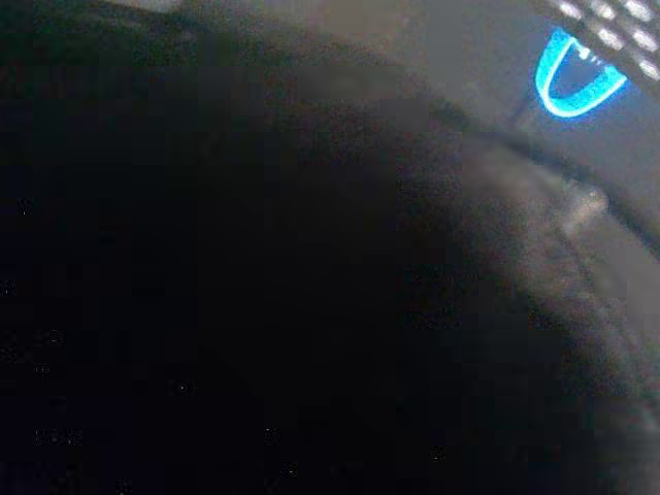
[request] Estimate the distance between the camera and point (199,468). [m]
[reply] Maybe 0.070 metres.
[request] need distance point (28,405) to point (106,472)
[m]
[reply] Straight line: 0.017 metres.
[request] farther from camera: point (18,404) than point (72,457)? Write 1 for yes and 0 for no.
[reply] 1
[request] what is distance of point (28,405) to the camera
[m]
[reply] I'd estimate 0.064 metres.
[request] How far away does point (109,434) sit from the point where this was shot in m?
[reply] It's roughly 0.064 metres from the lens.
[request] Measure point (72,457) to point (199,468), straight line. [m]
[reply] Estimated: 0.019 metres.
[request] What's the distance from my viewpoint to point (208,479) in m?
[reply] About 0.081 metres from the camera.
[request] Depth estimate for point (106,472), please. [m]
[reply] 0.061 metres, roughly.
